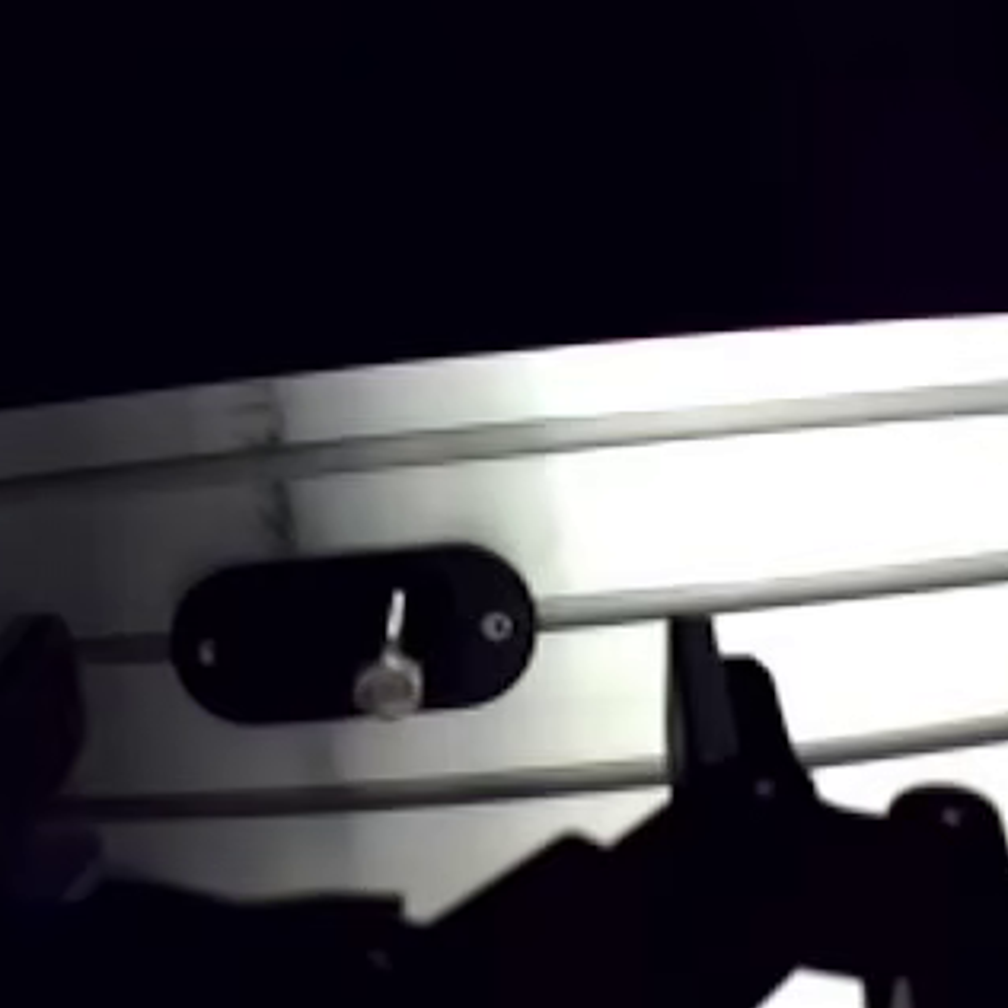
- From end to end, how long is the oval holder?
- about 10.6 cm
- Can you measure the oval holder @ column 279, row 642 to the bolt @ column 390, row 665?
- about 5.2 cm
